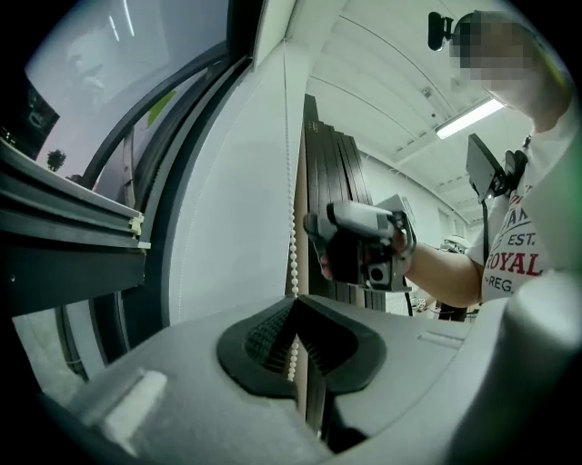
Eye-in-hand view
From where this photo was taken, how far away is the surface at x=404, y=155?
Options: 66.2 inches | 140.0 inches

66.2 inches

How far apart are the surface at x=178, y=222 and the surface at x=364, y=178 in real space, point to point?
Options: 46.5 inches | 74.3 inches | 118.6 inches | 29.1 inches

29.1 inches

The surface at x=280, y=264 and the surface at x=404, y=155: distance?
Options: 54.0 inches | 103.7 inches | 199.1 inches

103.7 inches

What's the difference between how far the surface at x=380, y=188 is and how far the surface at x=168, y=192 is from the camera?
Options: 135.3 inches | 65.7 inches

65.7 inches

depth from camera for the surface at x=364, y=178
Options: 24.0 inches | 34.7 inches

24.0 inches

